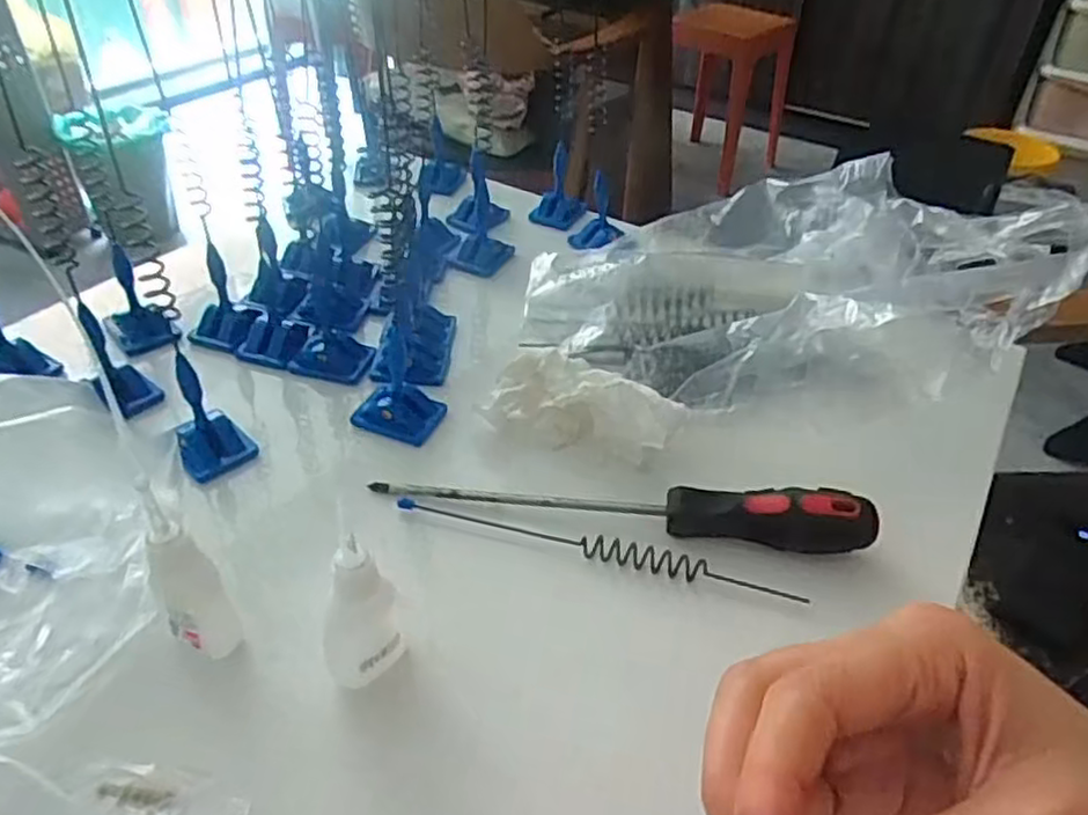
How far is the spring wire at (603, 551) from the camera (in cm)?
36.3
